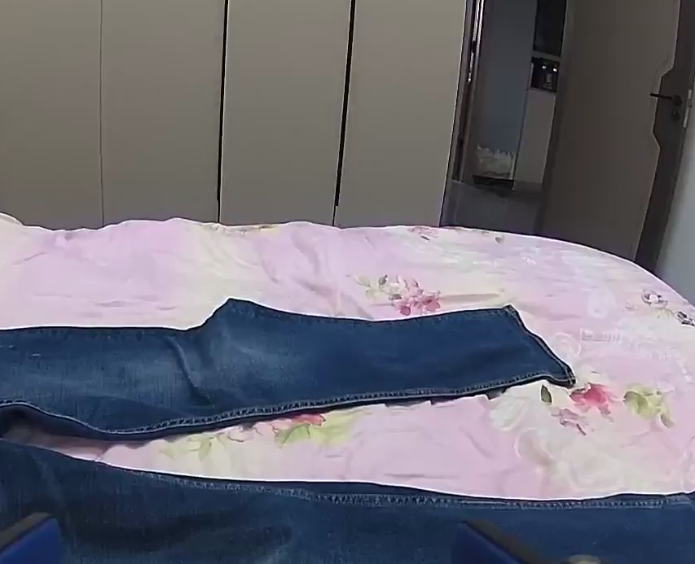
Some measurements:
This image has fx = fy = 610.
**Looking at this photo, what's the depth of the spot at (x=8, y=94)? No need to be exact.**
1.8 m

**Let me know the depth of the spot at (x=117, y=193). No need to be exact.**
2.0 m

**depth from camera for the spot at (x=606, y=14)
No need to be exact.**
2.5 m

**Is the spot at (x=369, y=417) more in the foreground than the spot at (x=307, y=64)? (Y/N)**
Y

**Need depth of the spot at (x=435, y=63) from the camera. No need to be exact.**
2.1 m

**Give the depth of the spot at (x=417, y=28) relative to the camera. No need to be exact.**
2.0 m

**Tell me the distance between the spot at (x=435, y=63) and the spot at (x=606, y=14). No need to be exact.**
1.1 m

